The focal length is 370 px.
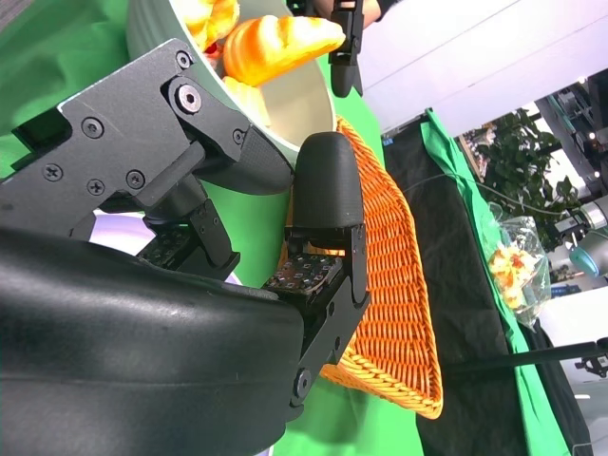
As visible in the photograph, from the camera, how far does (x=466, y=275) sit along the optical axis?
2.987 ft

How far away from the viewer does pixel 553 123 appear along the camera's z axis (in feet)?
15.840

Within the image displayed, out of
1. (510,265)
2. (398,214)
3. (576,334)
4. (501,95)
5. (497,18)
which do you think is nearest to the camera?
(398,214)

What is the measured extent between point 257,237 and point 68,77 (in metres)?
0.186

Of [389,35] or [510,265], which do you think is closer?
[510,265]

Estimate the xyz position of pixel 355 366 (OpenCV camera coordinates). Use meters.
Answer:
(0.032, 0.097, 0.256)

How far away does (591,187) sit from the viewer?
15.310 ft

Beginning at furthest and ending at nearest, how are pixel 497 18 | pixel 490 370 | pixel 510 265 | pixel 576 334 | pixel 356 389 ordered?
pixel 497 18 → pixel 576 334 → pixel 510 265 → pixel 490 370 → pixel 356 389

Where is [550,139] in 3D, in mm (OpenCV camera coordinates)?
(2946, -1078, 4457)

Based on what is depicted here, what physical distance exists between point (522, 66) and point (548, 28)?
251 mm

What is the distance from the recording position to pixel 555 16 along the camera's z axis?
2.221 m

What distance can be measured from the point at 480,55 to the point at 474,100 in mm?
320

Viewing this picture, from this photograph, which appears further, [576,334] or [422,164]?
[576,334]

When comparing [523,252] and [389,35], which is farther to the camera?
[389,35]

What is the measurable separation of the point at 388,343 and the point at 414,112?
2604mm

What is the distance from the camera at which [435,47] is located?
2376mm

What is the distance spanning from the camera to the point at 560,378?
3.500 feet

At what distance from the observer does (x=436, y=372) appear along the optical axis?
369 mm

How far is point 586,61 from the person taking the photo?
240.7 centimetres

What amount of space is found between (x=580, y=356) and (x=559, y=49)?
8.045ft

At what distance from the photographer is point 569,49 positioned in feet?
7.740

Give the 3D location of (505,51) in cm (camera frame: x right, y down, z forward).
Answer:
(128.2, -114.7, 238.0)

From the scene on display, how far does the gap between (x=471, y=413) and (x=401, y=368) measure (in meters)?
0.495
